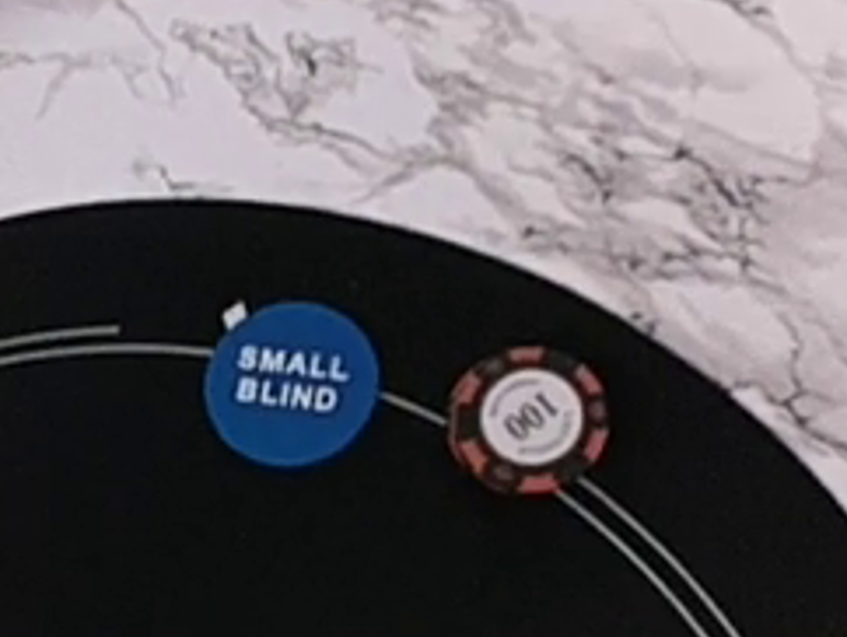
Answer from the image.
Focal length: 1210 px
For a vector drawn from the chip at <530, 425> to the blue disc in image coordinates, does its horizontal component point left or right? left
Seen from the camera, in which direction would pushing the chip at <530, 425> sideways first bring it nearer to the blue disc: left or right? left
